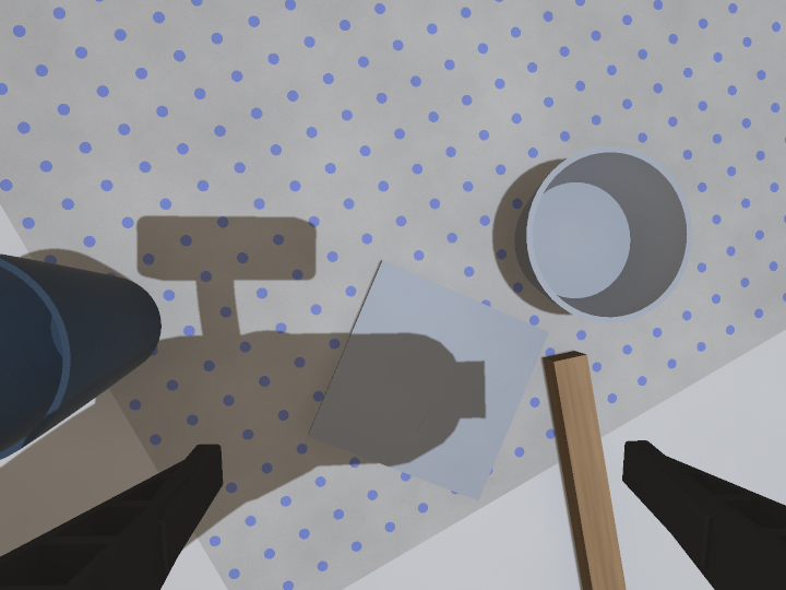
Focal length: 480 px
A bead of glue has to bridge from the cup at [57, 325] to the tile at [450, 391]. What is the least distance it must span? Around 8.1 centimeters.
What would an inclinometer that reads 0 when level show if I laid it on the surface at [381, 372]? Around 0°.
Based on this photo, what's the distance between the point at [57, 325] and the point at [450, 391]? Around 16.6 centimeters.
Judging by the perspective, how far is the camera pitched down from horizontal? Around 83°.
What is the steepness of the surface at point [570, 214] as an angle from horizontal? Around 0°.
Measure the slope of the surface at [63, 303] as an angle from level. Around 86°.
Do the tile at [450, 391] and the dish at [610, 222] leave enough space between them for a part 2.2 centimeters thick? No.
